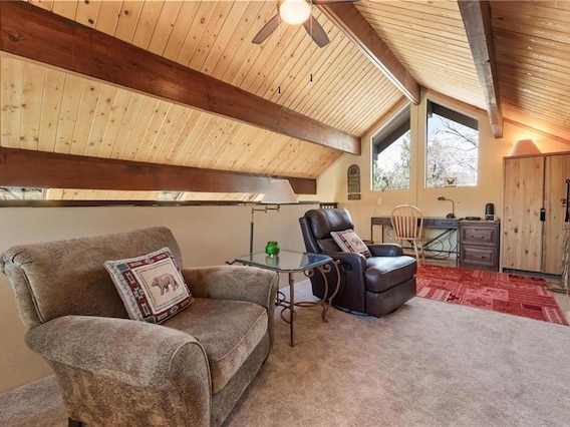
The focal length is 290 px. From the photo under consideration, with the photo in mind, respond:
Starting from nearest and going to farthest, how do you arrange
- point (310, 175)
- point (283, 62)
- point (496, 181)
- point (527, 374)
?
point (527, 374)
point (283, 62)
point (496, 181)
point (310, 175)

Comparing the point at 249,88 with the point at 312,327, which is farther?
the point at 249,88

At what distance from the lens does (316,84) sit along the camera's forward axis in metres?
3.99

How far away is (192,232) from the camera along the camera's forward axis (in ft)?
8.02

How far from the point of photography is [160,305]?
1413mm

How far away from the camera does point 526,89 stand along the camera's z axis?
2848 millimetres

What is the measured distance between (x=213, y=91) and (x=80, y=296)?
2.54m

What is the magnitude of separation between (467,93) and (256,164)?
11.0 feet

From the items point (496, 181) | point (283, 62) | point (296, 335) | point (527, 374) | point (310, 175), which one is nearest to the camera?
point (527, 374)

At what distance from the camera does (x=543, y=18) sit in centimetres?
170

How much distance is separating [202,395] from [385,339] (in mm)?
1489

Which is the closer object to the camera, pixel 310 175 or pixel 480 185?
pixel 480 185

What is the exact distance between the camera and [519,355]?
1.81 meters

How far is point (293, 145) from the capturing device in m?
5.07

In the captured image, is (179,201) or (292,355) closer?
(292,355)

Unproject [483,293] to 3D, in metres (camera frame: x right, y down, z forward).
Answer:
(2.17, 0.87, 3.03)

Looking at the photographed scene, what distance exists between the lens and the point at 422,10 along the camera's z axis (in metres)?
2.32

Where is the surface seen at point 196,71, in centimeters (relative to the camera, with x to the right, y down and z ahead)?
(-92, -148, 302)

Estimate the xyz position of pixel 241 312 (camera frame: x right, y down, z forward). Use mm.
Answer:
(-221, 507, 1478)

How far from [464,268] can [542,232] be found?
1.05 metres

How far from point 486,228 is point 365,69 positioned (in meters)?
2.85

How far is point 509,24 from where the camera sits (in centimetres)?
195

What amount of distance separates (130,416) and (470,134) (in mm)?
5457
